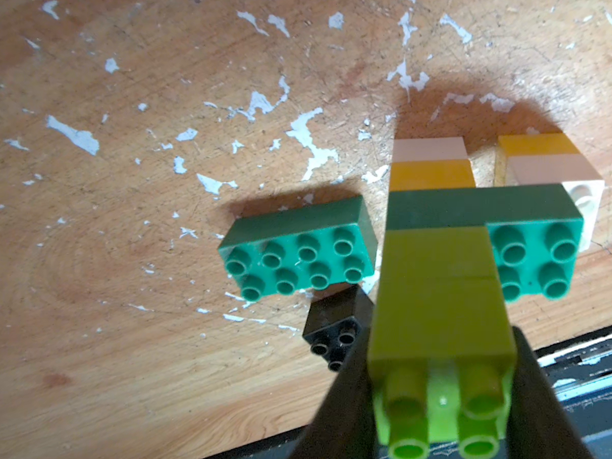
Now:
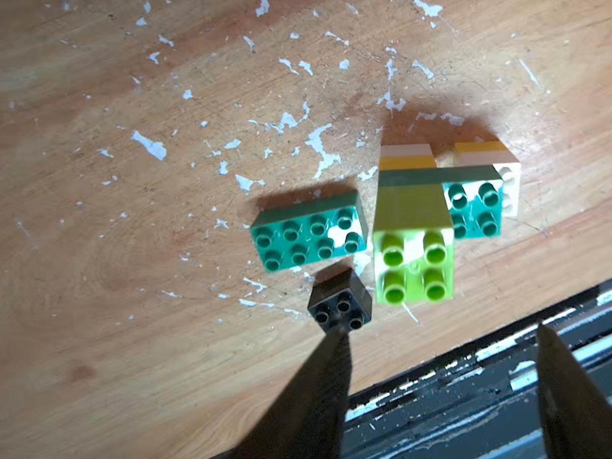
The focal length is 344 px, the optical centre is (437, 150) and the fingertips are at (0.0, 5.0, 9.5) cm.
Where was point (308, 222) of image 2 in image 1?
[294, 244]
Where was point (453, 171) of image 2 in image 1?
[502, 197]
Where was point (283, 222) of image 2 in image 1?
[262, 242]
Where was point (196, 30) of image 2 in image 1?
out of view
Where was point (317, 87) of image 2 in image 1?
[297, 56]
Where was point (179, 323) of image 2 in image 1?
[156, 336]
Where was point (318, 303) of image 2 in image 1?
[315, 331]
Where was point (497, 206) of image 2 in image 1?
[571, 258]
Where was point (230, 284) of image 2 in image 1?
[209, 298]
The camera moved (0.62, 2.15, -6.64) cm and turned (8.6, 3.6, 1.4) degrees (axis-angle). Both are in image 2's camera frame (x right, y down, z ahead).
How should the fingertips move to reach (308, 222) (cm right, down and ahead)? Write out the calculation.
Same point in image 1: (294, 244)
Lens distortion: small
With the camera's turn undone = (294, 244) rotated by (-8.6, -3.6, -1.4) degrees = (262, 310)
Parallax in y = 310 - 222 = 88 px
Pixels from centre = 310 - 150 = 160 px
Depth = (focal length * move down - pixels from centre * move ahead) / parallax = (344 * 2.15 - 160 * (-6.64)) / 88 = (739.6 - (-1062.4)) / 88 = 1802 / 88 = 20.5 cm
Right of the camera: about -7.7 cm
Down from the camera: about 4.0 cm
Offset = (right, down, depth) - fingertips = (-7.7, 4.0, 20.5) - (0.0, 5.0, 9.5) = (-7.7, -1.0, 11.0) cm
If I closed now, would that point be between the fingertips? no
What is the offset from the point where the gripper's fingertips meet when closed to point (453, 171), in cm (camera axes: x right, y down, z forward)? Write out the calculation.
Same point in image 1: (502, 197)
Lens distortion: small
With the camera's turn undone = (502, 197) rotated by (-8.6, -3.6, -1.4) degrees = (483, 249)
Parallax in y = 249 - 171 = 78 px
Pixels from centre = 249 - 150 = 99 px
Depth = (focal length * move down - pixels from centre * move ahead) / parallax = (344 * 2.15 - 99 * (-6.64)) / 78 = (739.6 - (-657.36)) / 78 = 1396.96 / 78 = 17.9 cm
Right of the camera = (x - centre x) * depth / focal length = (453 - 437) * 17.9 / 344 = 0.8 cm
Down from the camera = (y - centre y) * depth / focal length = (171 - 150) * 17.9 / 344 = 1.1 cm
Offset = (right, down, depth) - fingertips = (0.8, 1.1, 17.9) - (0.0, 5.0, 9.5) = (0.8, -3.9, 8.4) cm
If I closed now, would that point be between the fingertips? no
